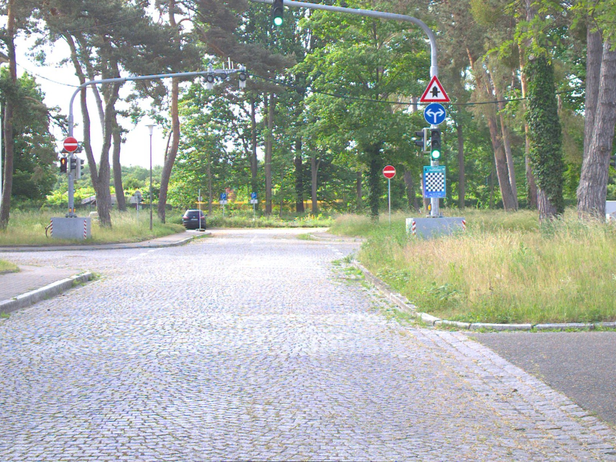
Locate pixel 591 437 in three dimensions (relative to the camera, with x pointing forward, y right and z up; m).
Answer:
(9.08, 1.94, -1.41)

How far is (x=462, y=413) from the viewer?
32.3ft

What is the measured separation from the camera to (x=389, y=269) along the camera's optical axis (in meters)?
28.1

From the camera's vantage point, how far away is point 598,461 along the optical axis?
27.1ft

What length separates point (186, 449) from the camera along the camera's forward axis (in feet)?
27.0

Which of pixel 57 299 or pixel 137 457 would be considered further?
pixel 57 299

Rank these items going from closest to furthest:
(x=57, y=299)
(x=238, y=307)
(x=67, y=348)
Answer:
(x=67, y=348) → (x=238, y=307) → (x=57, y=299)

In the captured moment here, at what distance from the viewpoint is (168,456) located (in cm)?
788

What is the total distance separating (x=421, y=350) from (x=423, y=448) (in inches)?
212

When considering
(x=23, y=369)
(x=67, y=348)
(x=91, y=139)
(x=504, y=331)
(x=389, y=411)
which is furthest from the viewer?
(x=91, y=139)

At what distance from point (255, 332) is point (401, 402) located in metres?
5.48

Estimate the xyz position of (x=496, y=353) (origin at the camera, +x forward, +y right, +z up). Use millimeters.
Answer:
(13915, 1986, -1278)

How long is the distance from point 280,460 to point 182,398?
252 centimetres

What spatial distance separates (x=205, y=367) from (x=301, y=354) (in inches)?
53.2

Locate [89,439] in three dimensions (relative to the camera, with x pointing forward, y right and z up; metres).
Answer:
(8.42, -1.40, -1.33)

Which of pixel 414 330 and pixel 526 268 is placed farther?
pixel 526 268

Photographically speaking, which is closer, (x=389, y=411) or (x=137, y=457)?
(x=137, y=457)

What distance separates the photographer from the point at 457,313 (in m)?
18.0

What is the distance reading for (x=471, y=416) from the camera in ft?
31.6

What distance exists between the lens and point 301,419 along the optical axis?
30.4 feet

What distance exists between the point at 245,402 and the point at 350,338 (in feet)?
16.3

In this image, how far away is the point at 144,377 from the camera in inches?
452

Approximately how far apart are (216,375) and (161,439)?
3099 millimetres
